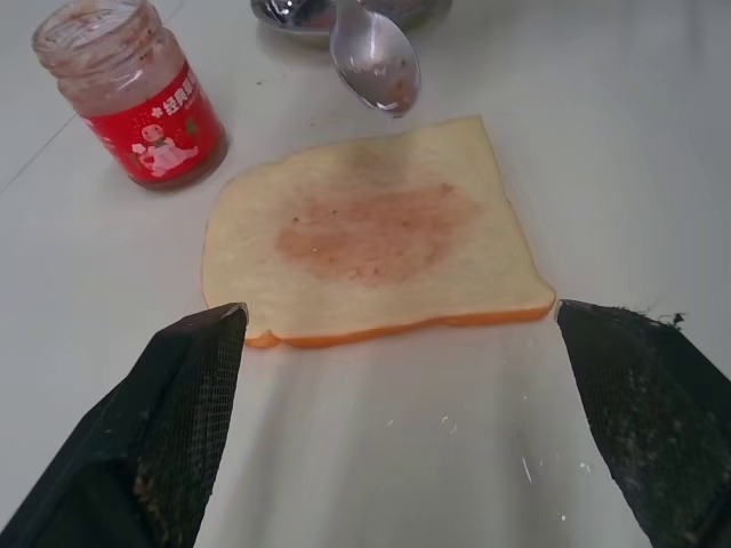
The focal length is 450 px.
Please compare the point at <303, 243> and the point at <616, 480> and say which is nearer to the camera.
point at <616, 480>
Camera-to-point at <652, 355> range (meters)? No need to be exact. Just the number.
0.07
Tell me how far into the scene the point at <459, 409> sits, measured from the camera. Use meters. No need to be exact. Just the number.
0.15
I need to know: is the point at <629, 352> over 0.032 m from the camera? (Y/N)
Y
